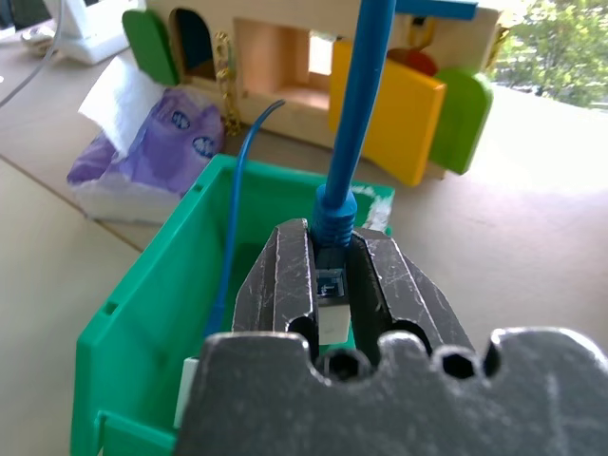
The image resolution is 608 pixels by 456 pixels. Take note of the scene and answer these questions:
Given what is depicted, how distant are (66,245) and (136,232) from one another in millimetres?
64

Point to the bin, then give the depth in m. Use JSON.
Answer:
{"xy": [142, 313], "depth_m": 0.181}

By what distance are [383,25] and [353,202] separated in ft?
0.12

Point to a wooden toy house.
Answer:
(314, 56)

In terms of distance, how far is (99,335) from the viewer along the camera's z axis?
6.16 inches

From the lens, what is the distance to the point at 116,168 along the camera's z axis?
28.8cm

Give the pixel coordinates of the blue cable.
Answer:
(359,104)

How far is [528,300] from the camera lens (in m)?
0.25

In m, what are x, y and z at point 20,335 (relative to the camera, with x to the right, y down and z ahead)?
(-0.200, 0.077, 0.266)

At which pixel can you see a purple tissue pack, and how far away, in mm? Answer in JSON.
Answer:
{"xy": [158, 147], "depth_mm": 312}

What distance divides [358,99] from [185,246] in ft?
0.53

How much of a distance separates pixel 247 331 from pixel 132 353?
0.14m

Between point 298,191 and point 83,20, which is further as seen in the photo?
point 83,20

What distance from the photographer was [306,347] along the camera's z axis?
0.167ft

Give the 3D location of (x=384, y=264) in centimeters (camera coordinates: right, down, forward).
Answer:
(1.8, 0.7, 7.8)

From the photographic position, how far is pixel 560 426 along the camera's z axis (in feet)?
0.13

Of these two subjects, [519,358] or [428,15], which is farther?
[428,15]

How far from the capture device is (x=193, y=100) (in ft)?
1.21

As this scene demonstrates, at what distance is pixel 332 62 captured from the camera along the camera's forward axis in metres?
0.29

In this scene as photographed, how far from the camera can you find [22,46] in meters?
0.64

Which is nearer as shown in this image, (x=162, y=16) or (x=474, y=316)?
(x=474, y=316)
